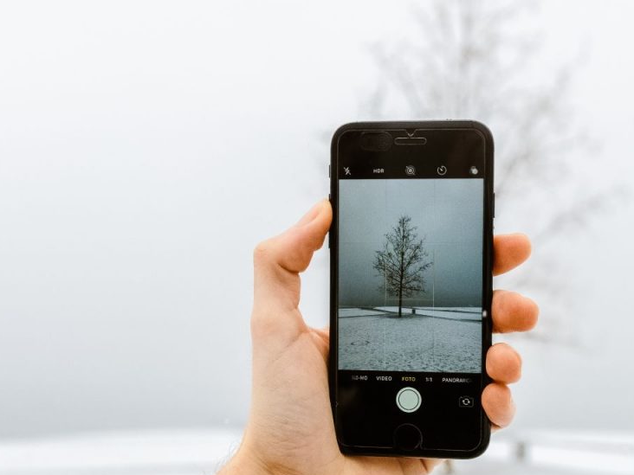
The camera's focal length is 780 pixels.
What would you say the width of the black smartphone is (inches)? 2.6
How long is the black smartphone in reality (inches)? 5.5
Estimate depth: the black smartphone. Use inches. 12.7
